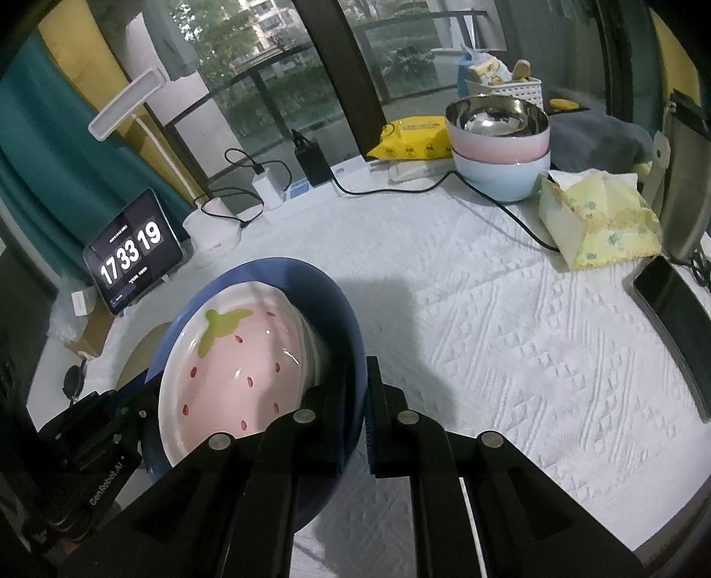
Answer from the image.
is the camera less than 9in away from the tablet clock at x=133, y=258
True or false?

False.

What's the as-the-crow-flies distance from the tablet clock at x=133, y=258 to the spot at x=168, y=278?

4.0in.

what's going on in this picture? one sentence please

a black robot gripper is holding dishes, including a pink strawberry-patterned bowl, over a white-covered table by a window with various household items on it.

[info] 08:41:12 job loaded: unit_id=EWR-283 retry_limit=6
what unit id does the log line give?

the unit id is EWR-283.

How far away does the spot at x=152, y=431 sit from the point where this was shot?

4.8in.

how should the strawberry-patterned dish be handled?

gently, keeping a steady grip

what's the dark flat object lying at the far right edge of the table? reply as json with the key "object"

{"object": "smartphone"}

